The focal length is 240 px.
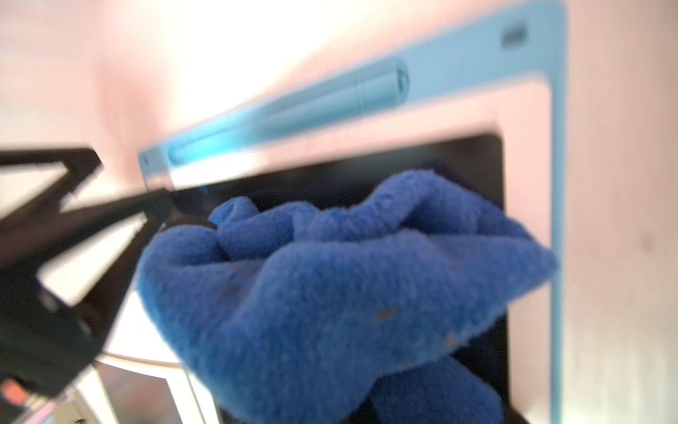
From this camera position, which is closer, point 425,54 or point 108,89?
point 425,54

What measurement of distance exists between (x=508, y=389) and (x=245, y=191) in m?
0.124

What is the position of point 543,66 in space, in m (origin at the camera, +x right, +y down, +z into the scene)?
(0.052, -0.033, 0.058)

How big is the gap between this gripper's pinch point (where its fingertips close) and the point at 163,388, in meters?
0.227

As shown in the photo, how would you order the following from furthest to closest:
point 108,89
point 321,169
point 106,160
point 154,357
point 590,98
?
point 154,357 → point 106,160 → point 108,89 → point 321,169 → point 590,98

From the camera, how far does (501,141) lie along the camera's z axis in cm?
6.5

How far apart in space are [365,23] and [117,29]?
0.513ft

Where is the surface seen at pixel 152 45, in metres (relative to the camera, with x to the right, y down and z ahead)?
(-0.096, -0.083, 0.126)

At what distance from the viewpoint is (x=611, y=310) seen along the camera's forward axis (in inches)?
2.43

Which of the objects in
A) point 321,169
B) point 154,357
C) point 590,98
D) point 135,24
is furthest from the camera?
point 154,357

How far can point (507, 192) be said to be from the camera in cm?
6.7

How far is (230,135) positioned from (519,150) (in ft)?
0.368

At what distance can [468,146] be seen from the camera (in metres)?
0.069

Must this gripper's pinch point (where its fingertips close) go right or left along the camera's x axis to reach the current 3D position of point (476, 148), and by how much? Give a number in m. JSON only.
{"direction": "right", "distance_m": 0.041}

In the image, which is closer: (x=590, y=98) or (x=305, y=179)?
(x=590, y=98)

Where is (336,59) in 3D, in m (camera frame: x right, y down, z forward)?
(0.001, -0.049, 0.082)

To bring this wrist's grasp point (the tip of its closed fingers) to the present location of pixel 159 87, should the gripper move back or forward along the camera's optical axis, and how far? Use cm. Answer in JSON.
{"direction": "forward", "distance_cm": 3.6}

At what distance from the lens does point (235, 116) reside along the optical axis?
0.109 metres

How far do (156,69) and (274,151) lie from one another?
0.090 meters

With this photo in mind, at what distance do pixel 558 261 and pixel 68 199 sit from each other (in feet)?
0.834

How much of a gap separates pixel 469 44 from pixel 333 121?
45 mm

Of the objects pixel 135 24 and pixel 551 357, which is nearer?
pixel 551 357

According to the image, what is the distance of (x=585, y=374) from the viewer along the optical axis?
0.221 feet

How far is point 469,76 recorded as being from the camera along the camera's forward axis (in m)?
0.065

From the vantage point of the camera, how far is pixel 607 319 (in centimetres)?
6.2

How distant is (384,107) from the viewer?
78mm

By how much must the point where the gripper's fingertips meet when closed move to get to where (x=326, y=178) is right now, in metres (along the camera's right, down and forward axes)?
(-0.003, -0.063, -0.002)
